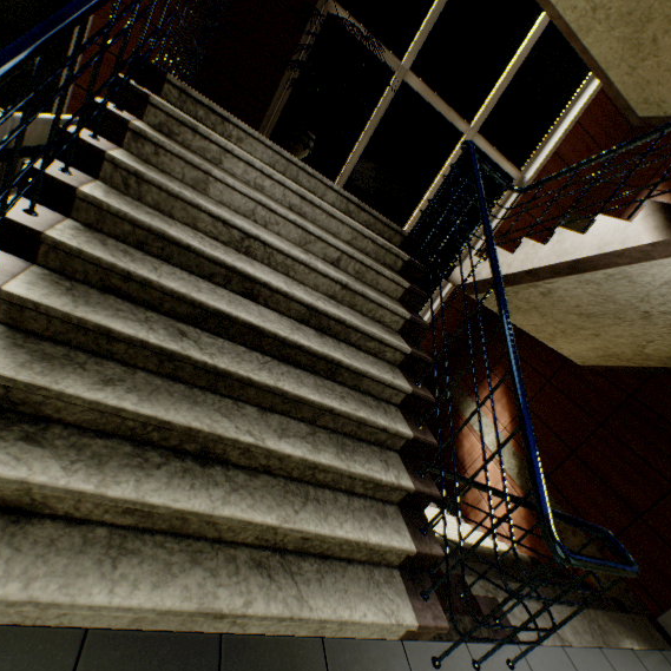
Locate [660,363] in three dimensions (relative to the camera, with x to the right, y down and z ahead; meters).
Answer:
(3.70, 0.33, 4.18)

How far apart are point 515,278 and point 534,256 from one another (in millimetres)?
287

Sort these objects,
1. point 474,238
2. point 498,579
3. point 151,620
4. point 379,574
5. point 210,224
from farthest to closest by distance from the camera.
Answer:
1. point 474,238
2. point 498,579
3. point 210,224
4. point 379,574
5. point 151,620

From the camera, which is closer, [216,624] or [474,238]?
[216,624]

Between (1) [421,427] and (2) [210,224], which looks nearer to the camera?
(2) [210,224]

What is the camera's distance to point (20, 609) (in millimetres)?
1200

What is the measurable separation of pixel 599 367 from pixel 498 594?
11.2 ft

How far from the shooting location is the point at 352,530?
1.95 m

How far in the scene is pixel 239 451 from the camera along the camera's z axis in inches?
73.8

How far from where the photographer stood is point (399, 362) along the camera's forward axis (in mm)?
2919

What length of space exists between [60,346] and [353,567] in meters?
1.80

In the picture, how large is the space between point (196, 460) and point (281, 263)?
1426 mm

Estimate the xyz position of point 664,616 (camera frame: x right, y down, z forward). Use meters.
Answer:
(3.25, 2.77, 3.54)

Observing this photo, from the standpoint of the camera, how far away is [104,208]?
2018 millimetres

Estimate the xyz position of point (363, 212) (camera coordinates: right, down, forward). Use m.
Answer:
(0.26, -1.12, 3.49)

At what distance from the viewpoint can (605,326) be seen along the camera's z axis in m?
3.78

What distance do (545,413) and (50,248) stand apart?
594 cm

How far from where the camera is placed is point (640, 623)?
337cm

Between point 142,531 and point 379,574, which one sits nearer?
point 142,531

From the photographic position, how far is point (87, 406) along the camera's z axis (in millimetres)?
1560

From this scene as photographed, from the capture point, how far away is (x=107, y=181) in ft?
7.34

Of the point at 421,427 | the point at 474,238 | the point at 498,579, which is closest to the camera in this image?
the point at 421,427

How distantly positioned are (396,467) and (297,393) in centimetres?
83
